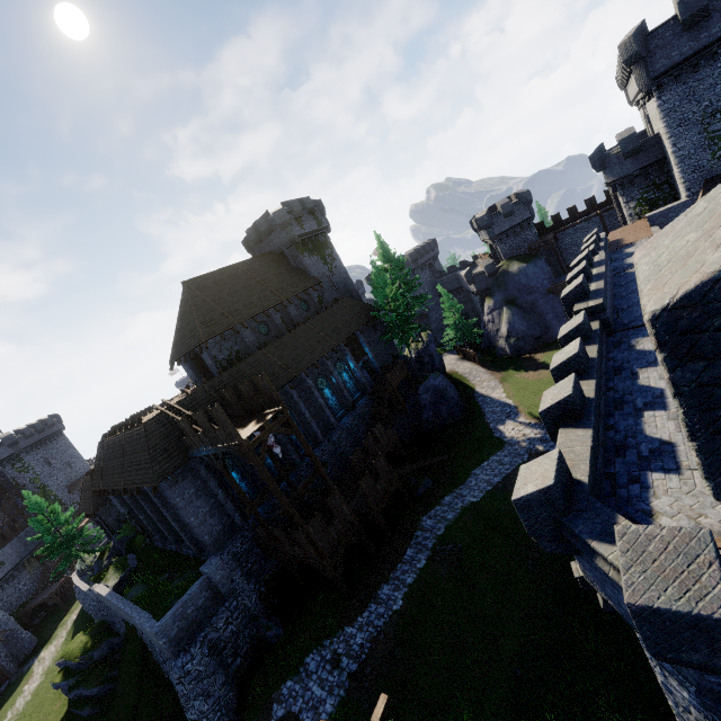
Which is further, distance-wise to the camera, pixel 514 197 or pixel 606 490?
pixel 514 197

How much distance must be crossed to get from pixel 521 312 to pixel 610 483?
3873 centimetres

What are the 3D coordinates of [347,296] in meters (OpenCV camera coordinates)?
(-1.44, -7.08, 40.12)

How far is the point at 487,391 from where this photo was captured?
41125 mm

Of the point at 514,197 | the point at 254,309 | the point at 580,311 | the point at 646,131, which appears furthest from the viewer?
the point at 514,197

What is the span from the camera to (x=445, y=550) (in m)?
21.5

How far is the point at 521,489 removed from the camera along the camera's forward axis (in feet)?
30.8

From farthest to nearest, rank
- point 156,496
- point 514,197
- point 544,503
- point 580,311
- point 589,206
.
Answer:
point 514,197 > point 589,206 > point 156,496 > point 580,311 > point 544,503

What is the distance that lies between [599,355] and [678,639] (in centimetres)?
1129

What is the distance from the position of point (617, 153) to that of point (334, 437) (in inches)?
1444

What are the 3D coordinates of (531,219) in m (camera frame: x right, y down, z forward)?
(21.88, -18.13, 46.22)

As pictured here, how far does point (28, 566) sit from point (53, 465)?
1526 cm

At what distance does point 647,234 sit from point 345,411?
28.9 metres

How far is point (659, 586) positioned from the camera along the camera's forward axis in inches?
234

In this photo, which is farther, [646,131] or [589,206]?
[589,206]

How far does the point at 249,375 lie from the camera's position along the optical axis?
91.8 ft

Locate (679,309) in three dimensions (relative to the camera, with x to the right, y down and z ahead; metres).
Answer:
(1.53, -0.24, 1.72)

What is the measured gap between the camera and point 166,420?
914 inches

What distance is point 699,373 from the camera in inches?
70.8

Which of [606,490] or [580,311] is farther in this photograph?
[580,311]

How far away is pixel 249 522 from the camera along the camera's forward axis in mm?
24047

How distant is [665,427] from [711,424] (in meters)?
11.9

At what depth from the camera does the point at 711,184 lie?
2741 centimetres
